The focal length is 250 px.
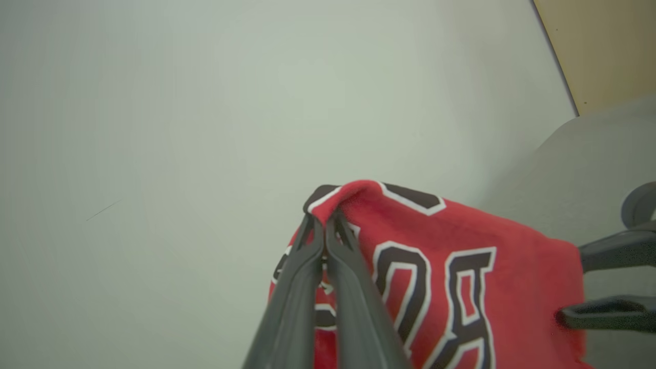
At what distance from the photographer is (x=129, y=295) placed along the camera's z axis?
602 millimetres

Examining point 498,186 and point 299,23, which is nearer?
point 299,23

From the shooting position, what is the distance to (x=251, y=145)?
2.416 ft

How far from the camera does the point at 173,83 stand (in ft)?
2.22

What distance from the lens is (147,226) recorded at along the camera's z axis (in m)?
0.63

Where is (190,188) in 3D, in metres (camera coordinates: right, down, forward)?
(-0.372, -0.020, 0.671)

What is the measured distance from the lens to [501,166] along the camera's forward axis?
1103 mm

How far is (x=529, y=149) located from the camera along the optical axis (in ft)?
3.87

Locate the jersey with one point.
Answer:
[461, 287]

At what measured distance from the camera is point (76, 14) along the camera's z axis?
61.2 centimetres

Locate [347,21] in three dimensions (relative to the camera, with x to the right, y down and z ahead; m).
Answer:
(0.068, -0.621, 0.877)

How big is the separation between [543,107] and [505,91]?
301 mm

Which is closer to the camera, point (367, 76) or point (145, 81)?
point (145, 81)

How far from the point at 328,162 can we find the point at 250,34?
46.1cm

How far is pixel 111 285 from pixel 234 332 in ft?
1.07

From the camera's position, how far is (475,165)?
1.04 m

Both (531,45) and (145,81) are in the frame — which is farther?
(531,45)

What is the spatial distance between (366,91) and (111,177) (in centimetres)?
80.2
